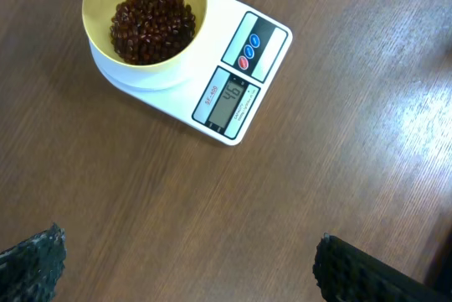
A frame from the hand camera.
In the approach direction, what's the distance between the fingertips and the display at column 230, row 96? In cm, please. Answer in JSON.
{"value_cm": 23.2}
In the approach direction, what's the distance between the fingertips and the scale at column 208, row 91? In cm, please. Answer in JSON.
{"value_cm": 23.3}
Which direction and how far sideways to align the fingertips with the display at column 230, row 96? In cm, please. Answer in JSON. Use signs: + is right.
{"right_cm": 4.0}
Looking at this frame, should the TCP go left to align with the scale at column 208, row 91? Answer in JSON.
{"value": false}
